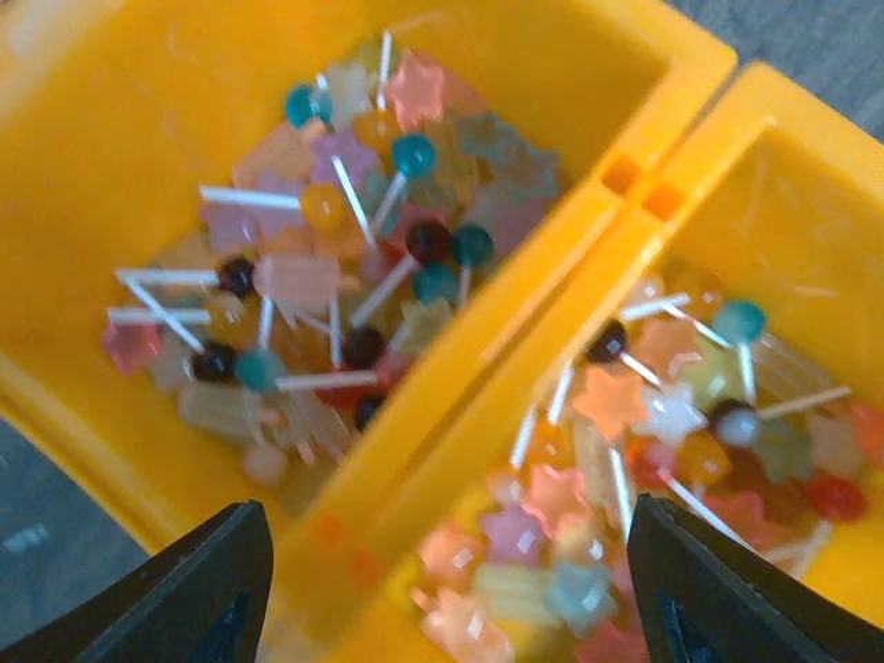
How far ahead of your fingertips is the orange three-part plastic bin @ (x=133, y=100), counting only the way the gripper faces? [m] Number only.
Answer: 0.079
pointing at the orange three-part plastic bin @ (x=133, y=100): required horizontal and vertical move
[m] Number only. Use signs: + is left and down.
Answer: (+0.082, -0.069)
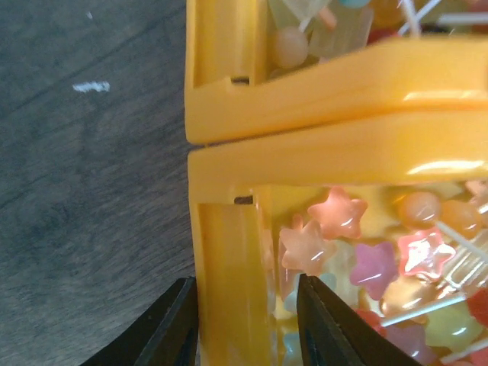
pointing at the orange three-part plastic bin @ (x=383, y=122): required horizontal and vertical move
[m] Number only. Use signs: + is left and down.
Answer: (-0.019, -0.062)
